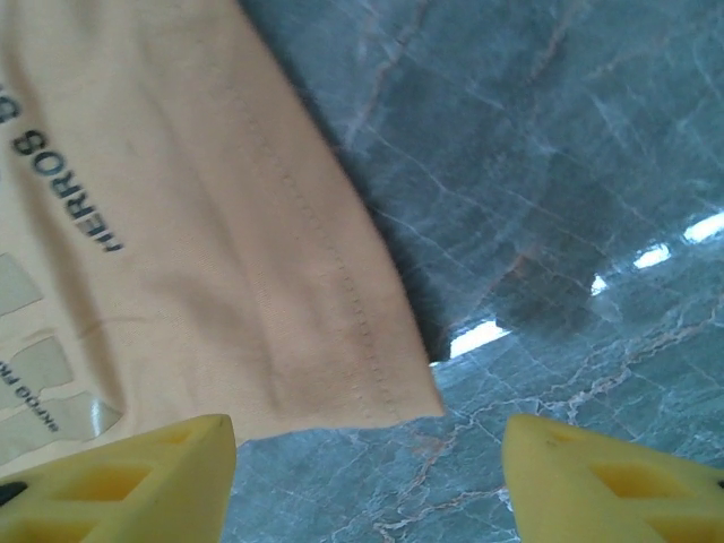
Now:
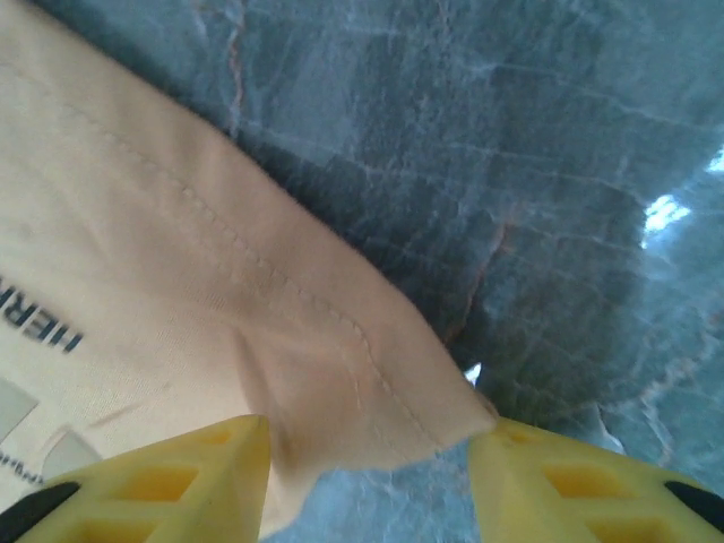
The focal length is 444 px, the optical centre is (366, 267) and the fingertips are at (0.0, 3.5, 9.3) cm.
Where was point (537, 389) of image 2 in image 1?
[501, 379]
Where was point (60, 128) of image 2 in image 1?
[209, 91]
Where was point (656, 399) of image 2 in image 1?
[578, 404]
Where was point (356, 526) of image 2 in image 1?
[311, 467]
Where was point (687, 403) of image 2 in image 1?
[597, 410]
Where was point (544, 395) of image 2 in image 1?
[504, 385]
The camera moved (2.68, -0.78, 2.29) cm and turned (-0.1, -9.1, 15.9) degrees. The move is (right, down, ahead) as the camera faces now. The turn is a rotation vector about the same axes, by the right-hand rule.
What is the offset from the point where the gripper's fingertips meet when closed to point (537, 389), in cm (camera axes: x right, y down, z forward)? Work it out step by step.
Match in image 1: (501, 379)
Lens distortion: small
Without the rotation = (501, 379) rotated by (0.1, 9.1, -15.9) degrees = (610, 332)
Parallax in x = 610 − 537 = 73 px
Pixels from centre = 610 − 366 = 244 px
Depth = (focal length × move right − pixels from centre × move ahead) / parallax = (444 × 2.68 − 244 × 2.29) / 73 = (1189.92 − 558.76) / 73 = 631.16 / 73 = 8.6 cm
Right of the camera = (x − centre x) × depth / focal length = (537 − 366) × 8.6 / 444 = 3.3 cm
Down from the camera = (y − centre y) × depth / focal length = (389 − 267) × 8.6 / 444 = 2.4 cm
From the fingertips = (right, down, depth) − fingertips = (3.3, 2.4, 8.6) − (0.0, 3.5, 9.3) = (3.3, -1.1, -0.7) cm
Between the fingers? maybe
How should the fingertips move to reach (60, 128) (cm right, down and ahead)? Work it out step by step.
Match in image 1: (209, 91)
Lens distortion: small
Without the rotation = (209, 91) rotated by (0.1, 9.1, -15.9) degrees = (244, 137)
Parallax in x = 244 − 60 = 184 px
Pixels from centre = 244 − 366 = -122 px
Depth = (focal length × move right − pixels from centre × move ahead) / parallax = (444 × 2.68 − (-122) × 2.29) / 184 = (1189.92 − (-279.38)) / 184 = 1469.3 / 184 = 8.0 cm
Right of the camera = (x − centre x) × depth / focal length = (60 − 366) × 8.0 / 444 = -5.5 cm
Down from the camera = (y − centre y) × depth / focal length = (128 − 267) × 8.0 / 444 = -2.5 cm
From the fingertips = (right, down, depth) − fingertips = (-5.5, -2.5, 8.0) − (0.0, 3.5, 9.3) = (-5.5, -6.0, -1.3) cm
Between the fingers? no
